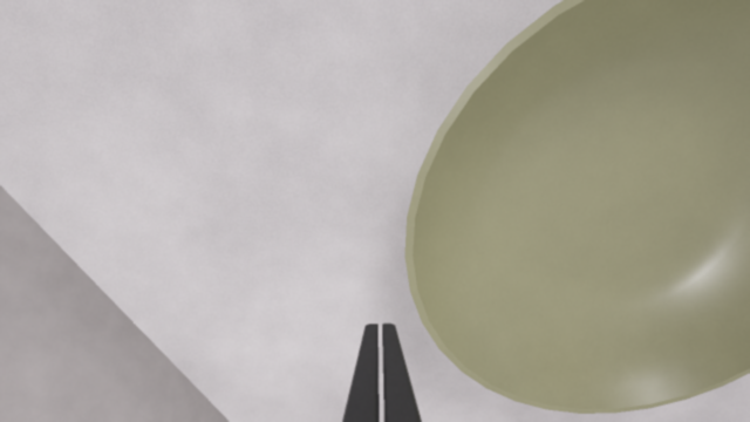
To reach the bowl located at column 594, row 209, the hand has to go right.
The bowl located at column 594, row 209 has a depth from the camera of 191 millimetres.
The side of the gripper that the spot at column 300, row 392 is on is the left.
